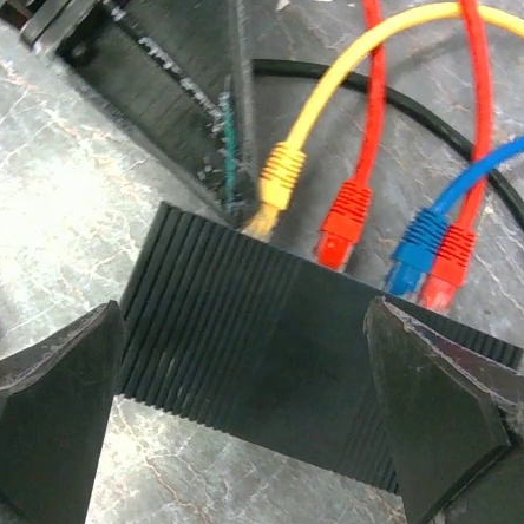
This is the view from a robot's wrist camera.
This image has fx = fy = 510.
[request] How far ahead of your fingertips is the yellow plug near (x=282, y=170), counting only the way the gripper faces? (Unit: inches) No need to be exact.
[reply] 2 inches.
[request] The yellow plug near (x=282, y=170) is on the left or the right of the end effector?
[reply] Right.
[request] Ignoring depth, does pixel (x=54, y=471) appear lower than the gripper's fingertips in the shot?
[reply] Yes.
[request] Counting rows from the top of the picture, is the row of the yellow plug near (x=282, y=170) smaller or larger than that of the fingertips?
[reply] Smaller.
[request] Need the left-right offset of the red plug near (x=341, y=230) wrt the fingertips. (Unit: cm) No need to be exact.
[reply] 3 centimeters right.
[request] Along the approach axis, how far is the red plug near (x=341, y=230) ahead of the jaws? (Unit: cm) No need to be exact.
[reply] 4 centimeters.
